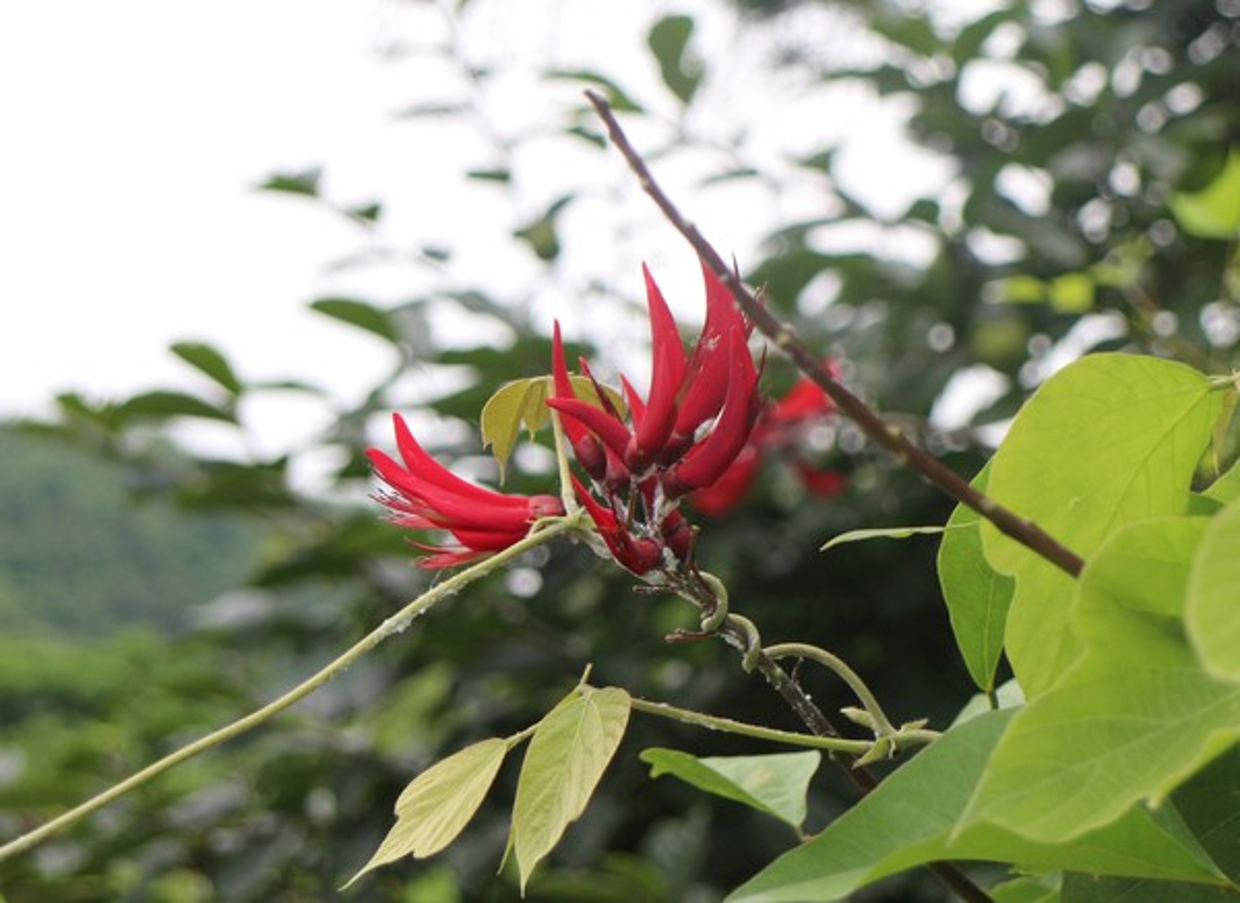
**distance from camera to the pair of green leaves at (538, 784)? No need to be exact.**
55 centimeters

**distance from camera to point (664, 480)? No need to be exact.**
63 centimeters

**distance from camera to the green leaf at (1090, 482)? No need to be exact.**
55 centimeters

